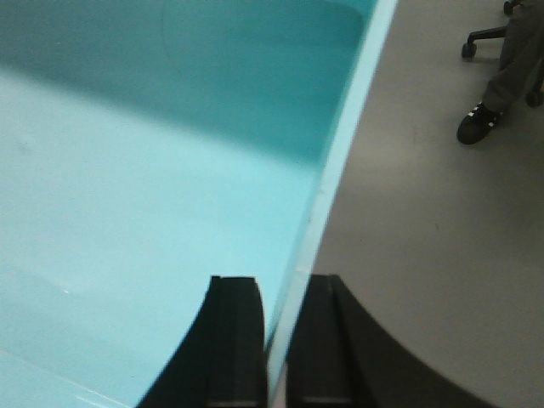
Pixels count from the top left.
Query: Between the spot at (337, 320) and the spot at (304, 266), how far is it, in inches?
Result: 1.0
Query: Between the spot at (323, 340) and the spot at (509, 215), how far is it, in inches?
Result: 57.1
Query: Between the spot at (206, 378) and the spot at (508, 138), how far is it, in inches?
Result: 66.4
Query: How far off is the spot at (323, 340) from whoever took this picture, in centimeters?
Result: 8.7
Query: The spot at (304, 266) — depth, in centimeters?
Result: 11.6
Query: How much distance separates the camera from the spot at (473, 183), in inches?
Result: 56.1
